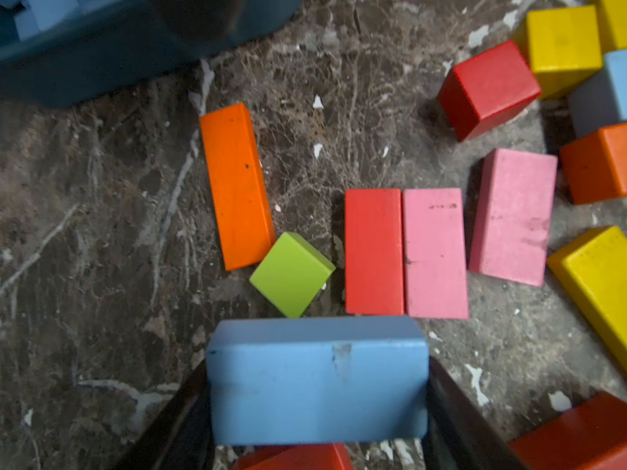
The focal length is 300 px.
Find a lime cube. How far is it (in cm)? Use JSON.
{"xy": [292, 280], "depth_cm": 14.4}
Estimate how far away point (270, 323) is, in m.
0.091
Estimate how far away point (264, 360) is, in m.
0.081
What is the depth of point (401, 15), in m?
0.184
